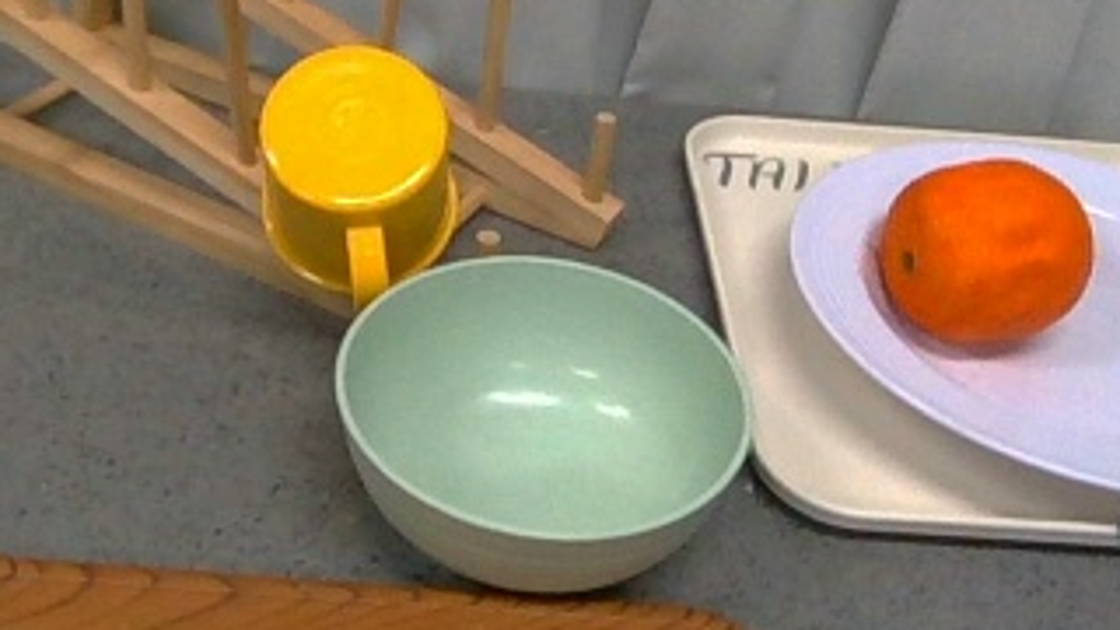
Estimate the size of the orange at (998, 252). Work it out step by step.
True span: about 7.9 cm
Opposite edges: (880, 252), (1093, 252)
Span in the image = 1093 - 880 = 213 px
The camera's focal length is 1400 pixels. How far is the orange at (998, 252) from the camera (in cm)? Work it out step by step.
Distance from the camera = focal length * true span / span in the image = 1400 * 7.9 / 213 = 51.9 cm
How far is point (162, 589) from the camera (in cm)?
44.1
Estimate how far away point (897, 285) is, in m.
0.567
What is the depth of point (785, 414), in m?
0.542
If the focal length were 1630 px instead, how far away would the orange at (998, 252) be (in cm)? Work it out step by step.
Distance from the camera = focal length * true span / span in the image = 1630 * 7.9 / 213 = 60.5 cm
